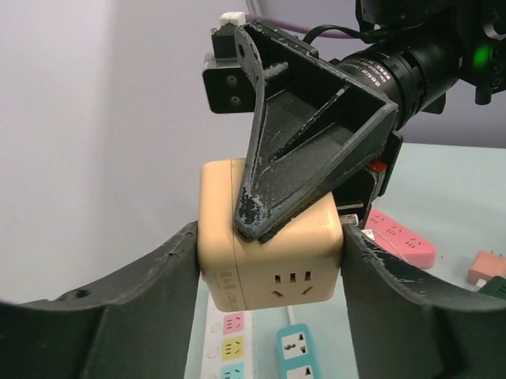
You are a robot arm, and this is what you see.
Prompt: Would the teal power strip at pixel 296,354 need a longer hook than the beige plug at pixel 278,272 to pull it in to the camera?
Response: Yes

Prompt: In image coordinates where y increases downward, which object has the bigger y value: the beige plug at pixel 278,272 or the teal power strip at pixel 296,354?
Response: The teal power strip

